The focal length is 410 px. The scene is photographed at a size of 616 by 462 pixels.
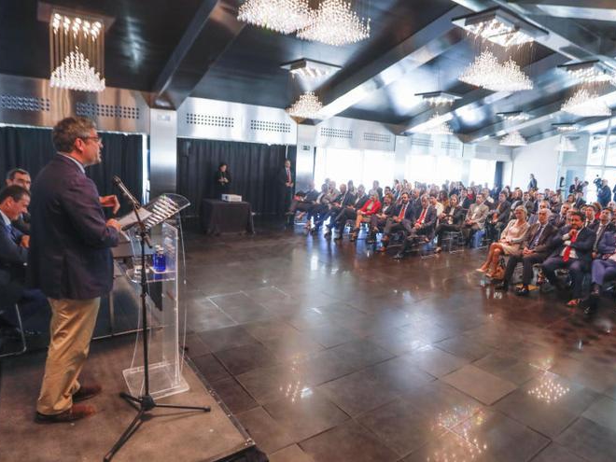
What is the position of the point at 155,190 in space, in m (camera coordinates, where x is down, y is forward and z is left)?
(-0.87, 9.18, 3.29)

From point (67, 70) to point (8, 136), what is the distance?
3.79 metres

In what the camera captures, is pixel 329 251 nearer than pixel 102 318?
No

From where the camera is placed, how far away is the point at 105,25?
18.2ft

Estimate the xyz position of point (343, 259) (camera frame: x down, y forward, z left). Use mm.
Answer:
(469, 6642, -596)

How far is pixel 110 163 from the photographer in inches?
354

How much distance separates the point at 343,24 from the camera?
415cm

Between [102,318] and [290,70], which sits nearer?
[102,318]

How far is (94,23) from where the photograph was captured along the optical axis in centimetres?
507

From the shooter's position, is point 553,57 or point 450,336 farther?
point 553,57

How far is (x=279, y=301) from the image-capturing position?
15.0 feet

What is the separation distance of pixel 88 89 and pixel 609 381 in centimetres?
633

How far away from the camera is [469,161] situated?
16.1 m

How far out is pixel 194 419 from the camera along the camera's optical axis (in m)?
2.40

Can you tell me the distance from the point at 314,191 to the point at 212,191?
2486 millimetres

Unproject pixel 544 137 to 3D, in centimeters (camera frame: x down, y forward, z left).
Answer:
(-373, 1579, -947)

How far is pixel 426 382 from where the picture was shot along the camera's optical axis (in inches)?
117

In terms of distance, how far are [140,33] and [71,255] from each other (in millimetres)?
4938

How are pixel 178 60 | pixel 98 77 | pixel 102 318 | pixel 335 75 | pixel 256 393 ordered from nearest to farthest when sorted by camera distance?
pixel 256 393 → pixel 102 318 → pixel 98 77 → pixel 178 60 → pixel 335 75

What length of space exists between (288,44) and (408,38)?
6.47 ft

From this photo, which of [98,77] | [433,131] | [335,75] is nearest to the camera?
[98,77]

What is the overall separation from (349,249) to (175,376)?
5010 millimetres

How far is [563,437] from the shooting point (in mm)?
2368
